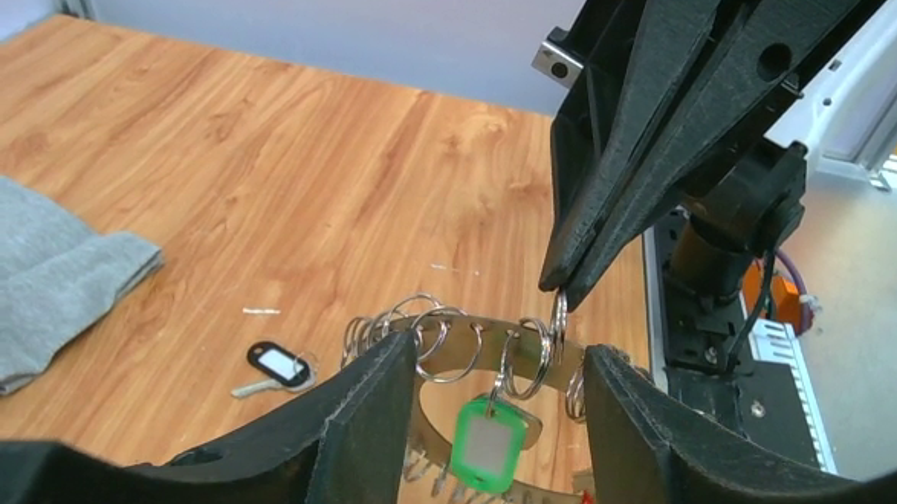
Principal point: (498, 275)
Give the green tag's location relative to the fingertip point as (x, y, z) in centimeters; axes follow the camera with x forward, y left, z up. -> [3.0, 0.3, -3.3]
